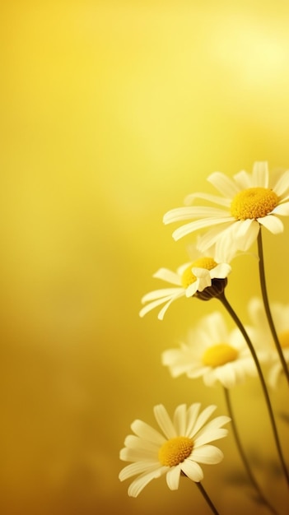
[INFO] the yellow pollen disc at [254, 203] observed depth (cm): 30.1
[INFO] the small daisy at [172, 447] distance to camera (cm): 30.5
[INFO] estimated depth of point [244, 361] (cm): 35.3
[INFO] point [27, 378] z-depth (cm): 42.5
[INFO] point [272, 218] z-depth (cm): 29.3
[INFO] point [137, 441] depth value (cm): 31.2
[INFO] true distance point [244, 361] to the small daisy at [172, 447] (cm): 6.3
